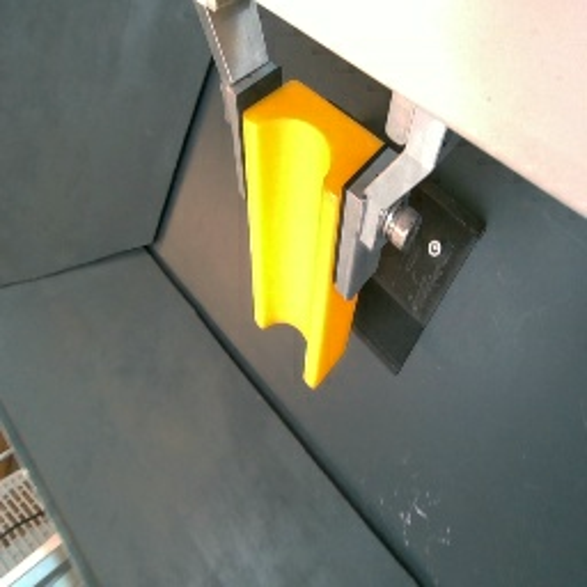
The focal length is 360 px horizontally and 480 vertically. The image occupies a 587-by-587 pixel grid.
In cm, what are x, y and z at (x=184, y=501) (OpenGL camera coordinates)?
(-10.0, -15.2, -34.7)

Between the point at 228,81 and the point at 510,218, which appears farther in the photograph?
the point at 510,218

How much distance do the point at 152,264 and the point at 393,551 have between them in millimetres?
355

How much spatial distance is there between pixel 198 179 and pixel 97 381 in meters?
0.20

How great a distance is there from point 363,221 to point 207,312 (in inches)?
13.05

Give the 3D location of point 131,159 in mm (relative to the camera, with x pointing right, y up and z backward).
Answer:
(-171, 111, -394)

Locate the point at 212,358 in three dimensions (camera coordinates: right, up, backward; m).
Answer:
(-0.083, -0.054, -0.396)

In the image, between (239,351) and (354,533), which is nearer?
(354,533)

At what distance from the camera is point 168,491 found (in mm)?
350

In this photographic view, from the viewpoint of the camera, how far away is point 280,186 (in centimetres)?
14.6

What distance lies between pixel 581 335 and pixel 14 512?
1.33 m

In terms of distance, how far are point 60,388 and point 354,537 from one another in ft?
1.08

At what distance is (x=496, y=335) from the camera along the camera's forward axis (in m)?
0.28

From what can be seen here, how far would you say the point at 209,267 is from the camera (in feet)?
1.33

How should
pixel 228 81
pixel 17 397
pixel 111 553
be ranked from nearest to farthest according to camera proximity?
pixel 228 81 < pixel 111 553 < pixel 17 397

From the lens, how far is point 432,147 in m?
0.09

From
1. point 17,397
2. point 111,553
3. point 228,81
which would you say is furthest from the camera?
point 17,397

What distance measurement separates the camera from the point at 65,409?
38.0 cm

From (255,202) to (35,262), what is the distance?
15.98 inches

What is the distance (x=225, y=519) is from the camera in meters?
0.34

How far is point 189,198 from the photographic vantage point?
0.41 meters

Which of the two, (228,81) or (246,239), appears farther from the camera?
(246,239)

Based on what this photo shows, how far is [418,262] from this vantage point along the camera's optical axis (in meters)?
0.29
